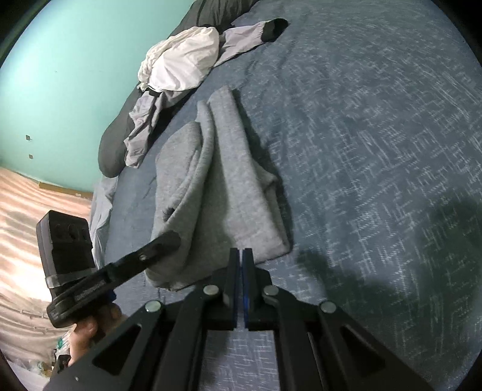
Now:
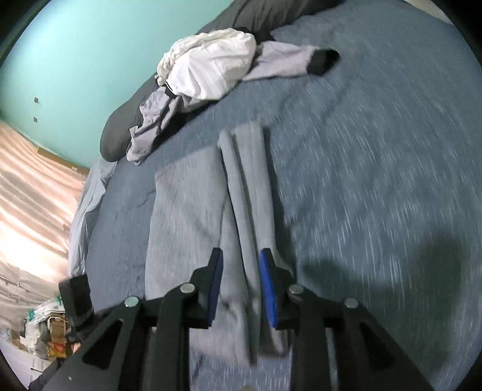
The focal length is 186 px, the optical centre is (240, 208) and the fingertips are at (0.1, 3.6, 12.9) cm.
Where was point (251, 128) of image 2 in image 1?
[221, 91]
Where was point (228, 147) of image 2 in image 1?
[204, 112]
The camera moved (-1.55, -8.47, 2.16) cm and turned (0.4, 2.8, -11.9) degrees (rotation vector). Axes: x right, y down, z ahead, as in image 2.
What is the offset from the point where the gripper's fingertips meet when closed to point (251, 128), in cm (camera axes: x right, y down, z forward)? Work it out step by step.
Match in image 1: (221, 91)
Lens distortion: too large to triangulate
Depth ≈ 24.9 cm
Right of the camera ≈ 1.5 cm
Down from the camera ≈ -11.4 cm
From the fingertips = (right, down, depth) − fingertips = (1.5, -11.4, 24.9) − (0.1, 3.6, 12.9) = (1.4, -15.0, 12.0) cm
Between the fingers? no
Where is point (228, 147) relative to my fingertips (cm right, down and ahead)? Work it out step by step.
Match in image 1: (204, 112)
Lens distortion: too large to triangulate
Depth ≈ 25.1 cm
Right of the camera ≈ -1.7 cm
Down from the camera ≈ -8.6 cm
From the fingertips = (right, down, depth) − fingertips = (-1.7, -8.6, 25.1) − (0.1, 3.6, 12.9) = (-1.8, -12.2, 12.2) cm
Between the fingers? no
